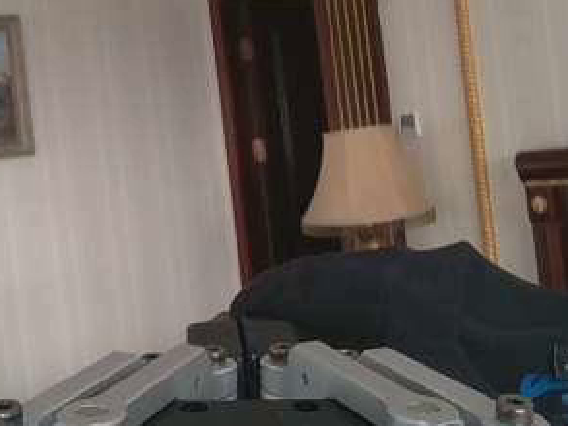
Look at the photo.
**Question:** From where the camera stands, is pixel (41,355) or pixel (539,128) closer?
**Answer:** pixel (539,128)

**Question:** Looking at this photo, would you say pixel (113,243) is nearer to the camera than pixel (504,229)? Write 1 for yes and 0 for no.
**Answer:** 0

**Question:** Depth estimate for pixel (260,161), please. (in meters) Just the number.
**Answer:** 3.65

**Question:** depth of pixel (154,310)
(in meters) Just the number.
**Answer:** 3.53

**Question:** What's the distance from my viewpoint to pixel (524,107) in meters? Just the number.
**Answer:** 2.29

